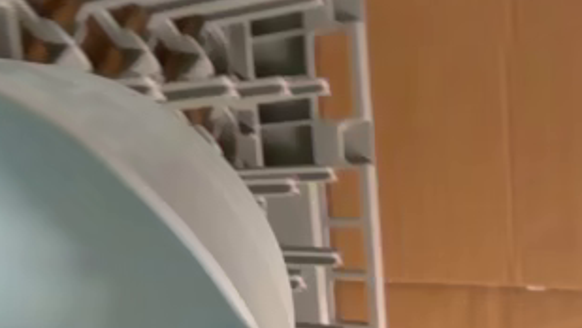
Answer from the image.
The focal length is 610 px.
<question>Need to know if the spot at (490, 313) is further from the camera than the spot at (215, 16).
(A) No (B) Yes</question>
<answer>B</answer>
<question>Estimate depth: the spot at (545, 93).
(A) 991 mm (B) 515 mm</question>
<answer>B</answer>
<question>What's the z-distance of the spot at (533, 232) from the camera?
(A) 766 mm (B) 530 mm (C) 254 mm (D) 367 mm</question>
<answer>B</answer>
<question>distance the spot at (388, 202) and the spot at (490, 313)
(A) 138 mm (B) 573 mm (C) 68 mm (D) 282 mm</question>
<answer>A</answer>
<question>Please tell me the depth of the spot at (381, 191) as seen from the camera.
(A) 588 mm (B) 377 mm</question>
<answer>A</answer>
<question>Camera-to-spot at (452, 93) range?
(A) 1909 mm (B) 3562 mm (C) 549 mm (D) 1023 mm</question>
<answer>C</answer>
